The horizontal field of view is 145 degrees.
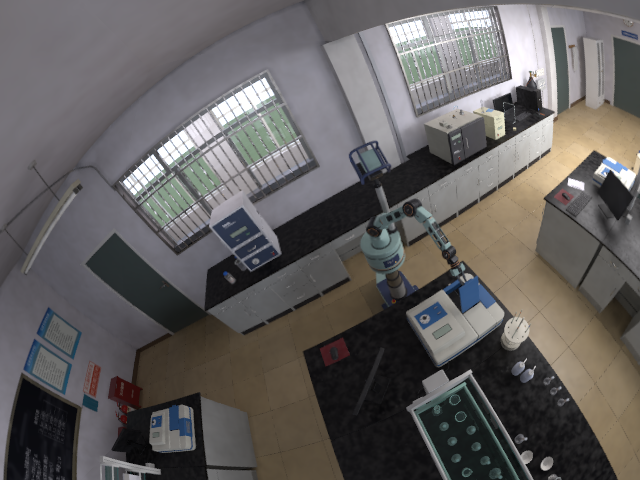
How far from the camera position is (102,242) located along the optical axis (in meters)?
2.662

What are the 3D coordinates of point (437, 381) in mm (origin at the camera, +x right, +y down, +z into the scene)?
(481, 579, 847)

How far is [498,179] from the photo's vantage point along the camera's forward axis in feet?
9.911

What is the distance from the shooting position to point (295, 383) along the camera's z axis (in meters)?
2.586

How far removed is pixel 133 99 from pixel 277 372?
3.498 m

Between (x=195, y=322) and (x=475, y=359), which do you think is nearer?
(x=475, y=359)

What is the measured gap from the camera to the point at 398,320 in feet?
5.907

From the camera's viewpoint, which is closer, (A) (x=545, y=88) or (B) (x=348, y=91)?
(B) (x=348, y=91)

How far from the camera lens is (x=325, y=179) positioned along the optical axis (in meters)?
3.184

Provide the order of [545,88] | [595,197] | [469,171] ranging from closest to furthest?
[595,197], [469,171], [545,88]

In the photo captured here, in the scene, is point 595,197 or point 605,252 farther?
point 595,197

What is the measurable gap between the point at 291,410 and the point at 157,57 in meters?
3.534

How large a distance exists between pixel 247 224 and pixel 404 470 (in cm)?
255.1

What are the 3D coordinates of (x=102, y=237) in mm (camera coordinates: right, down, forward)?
(-3046, -35, 2626)

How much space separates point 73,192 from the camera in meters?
1.031

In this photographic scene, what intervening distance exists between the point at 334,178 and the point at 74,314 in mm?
5208

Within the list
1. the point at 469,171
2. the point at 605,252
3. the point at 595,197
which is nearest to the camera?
the point at 605,252

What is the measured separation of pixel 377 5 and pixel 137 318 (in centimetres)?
531.5

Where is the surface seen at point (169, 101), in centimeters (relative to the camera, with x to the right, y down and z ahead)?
(-160.3, -147.5, 208.2)

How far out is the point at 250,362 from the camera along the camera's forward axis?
9.925ft

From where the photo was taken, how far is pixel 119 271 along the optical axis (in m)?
3.014

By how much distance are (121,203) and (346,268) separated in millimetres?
3168

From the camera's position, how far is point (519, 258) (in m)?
2.358
